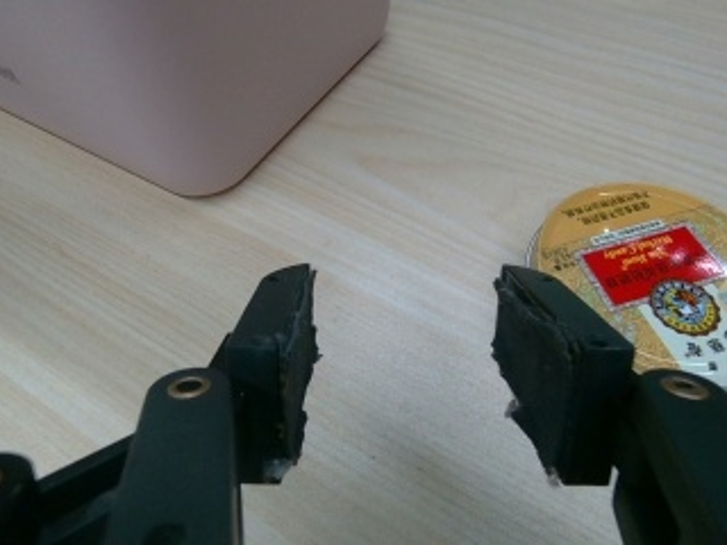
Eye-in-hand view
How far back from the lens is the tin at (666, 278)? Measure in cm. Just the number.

13.9

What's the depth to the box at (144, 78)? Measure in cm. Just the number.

14.0

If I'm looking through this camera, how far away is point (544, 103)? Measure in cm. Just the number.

21.8

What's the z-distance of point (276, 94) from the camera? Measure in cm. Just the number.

18.3

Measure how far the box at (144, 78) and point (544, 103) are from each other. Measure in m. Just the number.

0.163

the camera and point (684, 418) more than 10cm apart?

No

